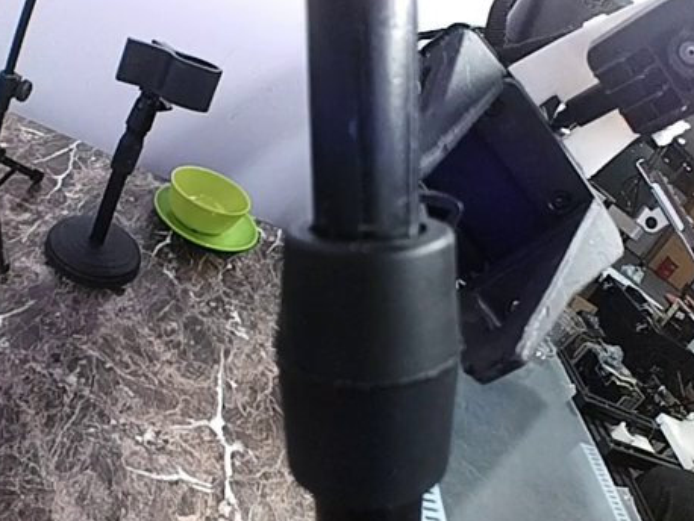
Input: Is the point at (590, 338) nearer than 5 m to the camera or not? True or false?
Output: true
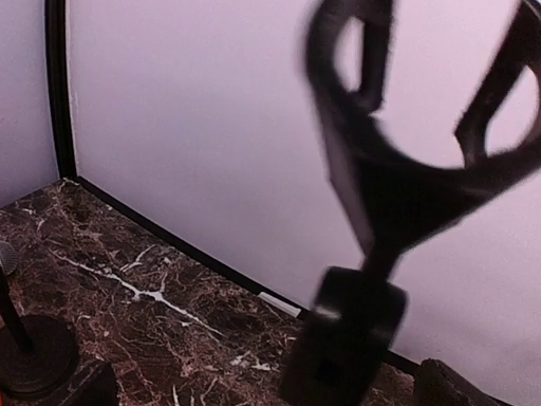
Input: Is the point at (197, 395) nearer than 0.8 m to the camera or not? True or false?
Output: true
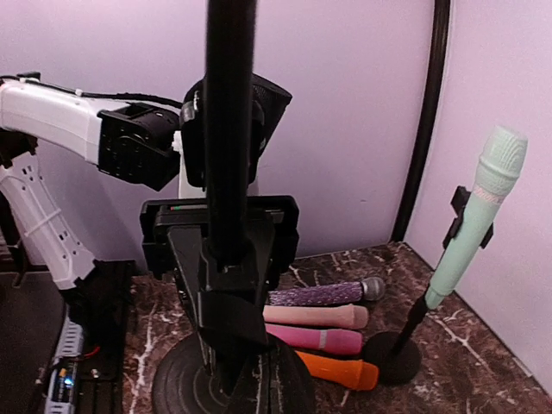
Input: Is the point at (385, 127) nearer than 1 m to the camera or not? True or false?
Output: true
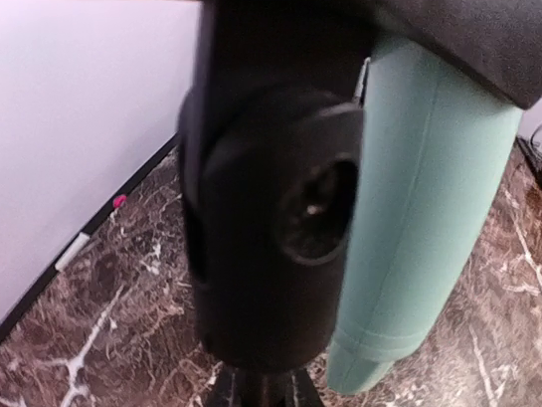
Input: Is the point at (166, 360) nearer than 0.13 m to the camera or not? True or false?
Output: false
